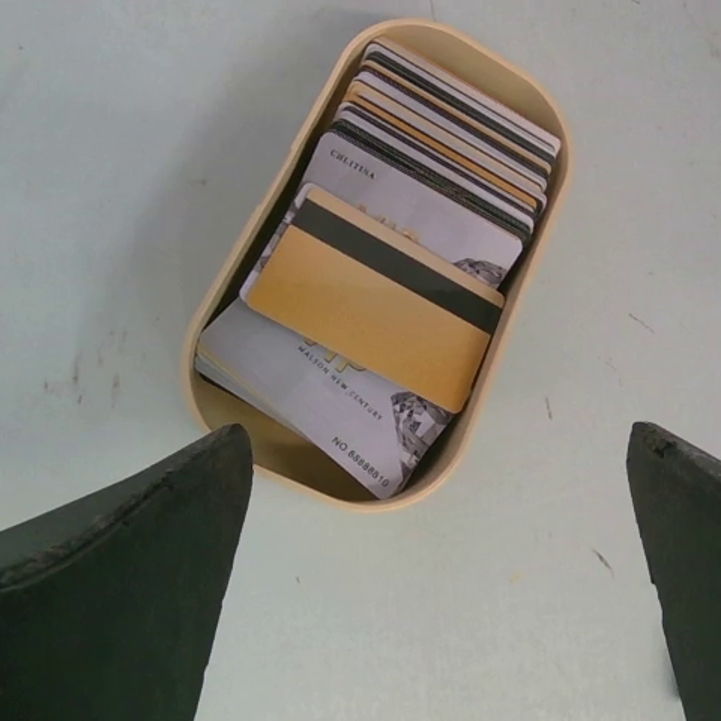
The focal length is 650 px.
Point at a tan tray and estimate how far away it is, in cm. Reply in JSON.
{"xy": [293, 458], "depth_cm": 22.3}
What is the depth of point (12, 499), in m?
0.22
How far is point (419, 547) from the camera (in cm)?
26.0
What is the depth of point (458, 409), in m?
0.24
